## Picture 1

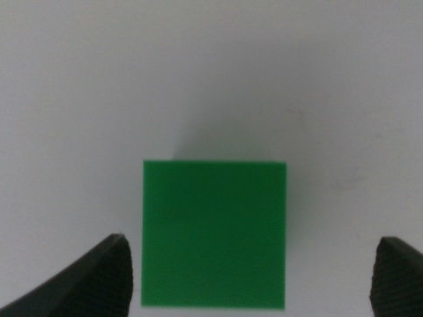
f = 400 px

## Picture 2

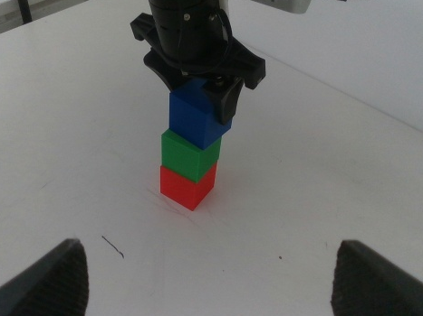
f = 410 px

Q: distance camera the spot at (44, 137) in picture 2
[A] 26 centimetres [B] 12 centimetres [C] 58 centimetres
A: [C]
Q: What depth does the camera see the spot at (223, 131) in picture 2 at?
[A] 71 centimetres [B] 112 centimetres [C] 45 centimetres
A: [C]
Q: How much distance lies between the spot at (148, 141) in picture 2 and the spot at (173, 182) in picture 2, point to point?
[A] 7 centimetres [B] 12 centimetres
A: [B]
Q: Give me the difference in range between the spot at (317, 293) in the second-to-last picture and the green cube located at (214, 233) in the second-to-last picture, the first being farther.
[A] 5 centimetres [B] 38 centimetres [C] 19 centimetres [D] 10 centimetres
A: [A]
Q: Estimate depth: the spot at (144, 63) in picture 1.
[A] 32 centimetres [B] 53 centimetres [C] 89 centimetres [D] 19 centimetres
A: [D]
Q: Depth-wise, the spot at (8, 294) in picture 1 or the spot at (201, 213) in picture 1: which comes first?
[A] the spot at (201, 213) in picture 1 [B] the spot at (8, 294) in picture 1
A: [A]
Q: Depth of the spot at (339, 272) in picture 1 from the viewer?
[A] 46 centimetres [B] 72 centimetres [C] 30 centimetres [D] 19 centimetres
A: [D]
